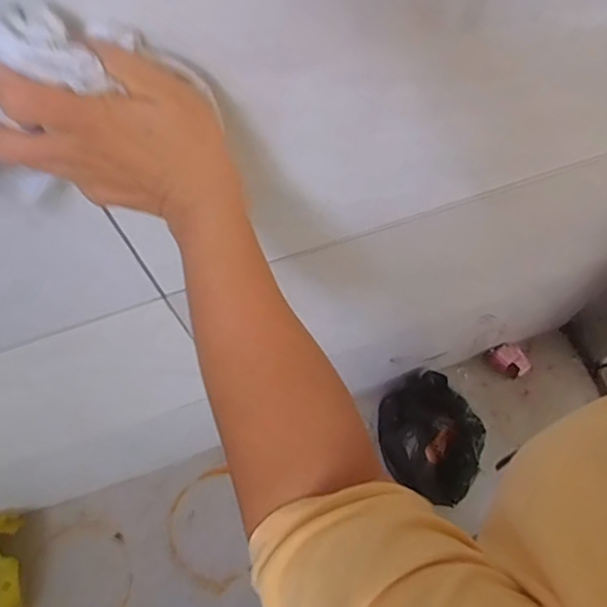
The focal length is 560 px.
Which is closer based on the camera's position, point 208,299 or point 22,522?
point 208,299

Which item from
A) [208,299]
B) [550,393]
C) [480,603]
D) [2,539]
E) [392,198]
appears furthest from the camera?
[550,393]

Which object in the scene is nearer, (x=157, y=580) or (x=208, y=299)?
(x=208, y=299)

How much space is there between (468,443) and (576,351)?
1.266 feet

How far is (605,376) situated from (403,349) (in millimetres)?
546

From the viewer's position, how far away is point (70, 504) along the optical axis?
1.26 metres

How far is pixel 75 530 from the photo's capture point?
1.23 meters

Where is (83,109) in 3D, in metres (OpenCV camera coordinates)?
(-0.113, -0.099, 0.287)

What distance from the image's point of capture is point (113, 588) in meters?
1.20

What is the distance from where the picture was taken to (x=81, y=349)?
71.2 cm

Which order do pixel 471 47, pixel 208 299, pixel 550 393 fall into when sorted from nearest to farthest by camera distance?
pixel 208 299, pixel 471 47, pixel 550 393

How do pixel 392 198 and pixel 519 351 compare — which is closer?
pixel 392 198

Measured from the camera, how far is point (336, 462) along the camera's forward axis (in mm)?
292

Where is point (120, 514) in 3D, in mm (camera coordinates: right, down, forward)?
(-423, 487, 1289)

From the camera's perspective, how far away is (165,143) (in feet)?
0.99

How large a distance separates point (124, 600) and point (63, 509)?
0.781 feet

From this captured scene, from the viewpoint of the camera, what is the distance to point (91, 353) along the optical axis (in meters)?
0.72

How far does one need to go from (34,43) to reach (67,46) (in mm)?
15

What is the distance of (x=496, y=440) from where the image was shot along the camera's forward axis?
4.268 feet

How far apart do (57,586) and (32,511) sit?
16.7 centimetres

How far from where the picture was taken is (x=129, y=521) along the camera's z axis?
4.230 feet

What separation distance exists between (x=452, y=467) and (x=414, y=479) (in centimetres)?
8.5

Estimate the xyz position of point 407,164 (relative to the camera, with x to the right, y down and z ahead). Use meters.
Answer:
(0.101, -0.136, 0.546)
